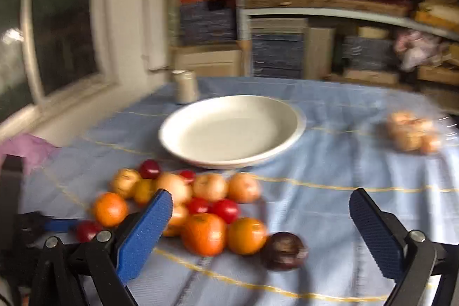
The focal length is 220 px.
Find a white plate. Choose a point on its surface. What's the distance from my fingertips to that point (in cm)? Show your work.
Where the fingertips would meet: pixel (262, 189), depth: about 12.9 cm
White plate: pixel (243, 130), depth: about 42.1 cm
Ahead = object depth - fingertip depth = 42.1 - 12.9 = 29.2 cm
Right of the fingertips: about -3.5 cm
Down from the fingertips: about -3.7 cm
Total distance = sqrt(ahead^2 + right^2 + down^2) = sqrt(29.2^2 + (-3.5)^2 + (-3.7)^2) = 29.6 cm
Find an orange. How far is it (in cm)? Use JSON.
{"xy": [204, 231], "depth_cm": 18.4}
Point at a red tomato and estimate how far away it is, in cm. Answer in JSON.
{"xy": [198, 206], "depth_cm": 22.4}
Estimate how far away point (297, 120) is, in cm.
37.9
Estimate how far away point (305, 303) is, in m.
0.14
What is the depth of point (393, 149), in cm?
34.1
